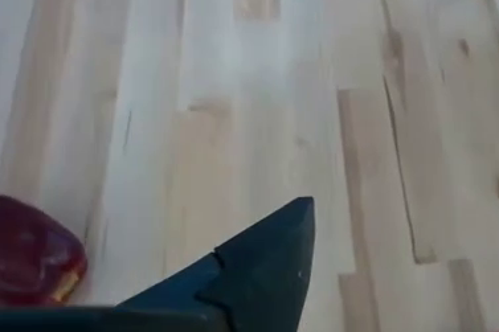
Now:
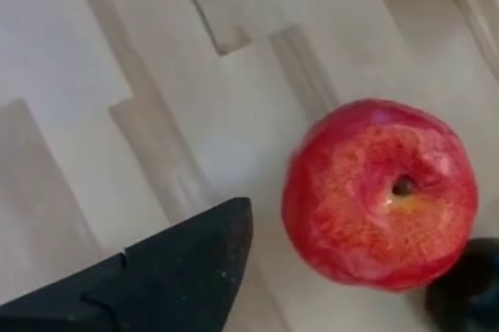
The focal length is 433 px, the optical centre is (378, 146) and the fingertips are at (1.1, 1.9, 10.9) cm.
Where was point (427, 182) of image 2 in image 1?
out of view
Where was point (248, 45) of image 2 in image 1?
[435, 263]
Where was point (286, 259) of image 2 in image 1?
out of view
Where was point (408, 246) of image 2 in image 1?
out of view
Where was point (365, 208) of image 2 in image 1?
out of view
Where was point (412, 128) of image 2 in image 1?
out of view
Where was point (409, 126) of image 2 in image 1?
out of view
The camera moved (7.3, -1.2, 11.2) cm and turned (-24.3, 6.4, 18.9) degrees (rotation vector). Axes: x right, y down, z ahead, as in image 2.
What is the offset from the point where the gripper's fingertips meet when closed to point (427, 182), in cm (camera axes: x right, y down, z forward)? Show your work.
Match in image 1: out of view, so can't triangulate
Depth ≈ 15.5 cm
Right of the camera = (x − centre x) × depth ÷ focal length = (427 − 378) × 15.5 ÷ 433 = 1.8 cm
Down from the camera = (y − centre y) × depth ÷ focal length = (182 − 146) × 15.5 ÷ 433 = 1.3 cm
Offset = (right, down, depth) − fingertips = (1.8, 1.3, 15.5) − (1.1, 1.9, 10.9) = (0.7, -0.6, 4.6) cm
Between the fingers? no
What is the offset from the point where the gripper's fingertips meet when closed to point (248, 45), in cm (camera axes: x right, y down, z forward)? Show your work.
Match in image 1: (435, 263)
Lens distortion: small
With the camera's turn undone = (435, 263) rotated by (24.3, -6.4, -18.9) degrees = (390, 63)
Parallax in x = 390 − 248 = 142 px
Pixels from centre = 390 − 378 = 12 px
Depth = (focal length × move right − pixels from centre × move ahead) ÷ parallax = (433 × 7.3 − 12 × 11.2) ÷ 142 = (3160.9 − 134.4) ÷ 142 = 3026.5 ÷ 142 = 21.3 cm
Right of the camera = (x − centre x) × depth ÷ focal length = (248 − 378) × 21.3 ÷ 433 = -6.4 cm
Down from the camera = (y − centre y) × depth ÷ focal length = (45 − 146) × 21.3 ÷ 433 = -5.0 cm
Offset = (right, down, depth) − fingertips = (-6.4, -5.0, 21.3) − (1.1, 1.9, 10.9) = (-7.5, -6.9, 10.4) cm
Between the fingers? no
